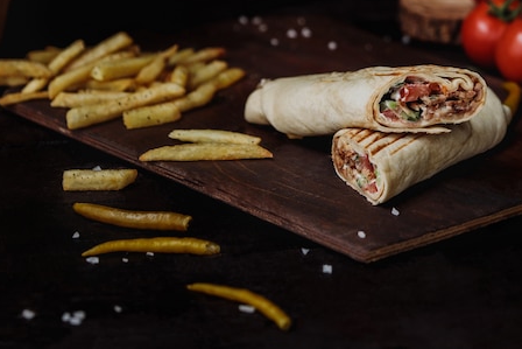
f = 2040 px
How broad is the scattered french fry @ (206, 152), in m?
I'd estimate 0.01m.
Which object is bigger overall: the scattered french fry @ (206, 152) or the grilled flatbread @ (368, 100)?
The grilled flatbread, I'd say.
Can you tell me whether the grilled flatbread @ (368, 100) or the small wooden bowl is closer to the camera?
The grilled flatbread is nearer.
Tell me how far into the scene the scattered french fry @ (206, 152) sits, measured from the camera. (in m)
I'd estimate 1.28m.
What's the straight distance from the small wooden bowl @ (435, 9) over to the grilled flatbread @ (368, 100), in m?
Somewhere around 0.34m.
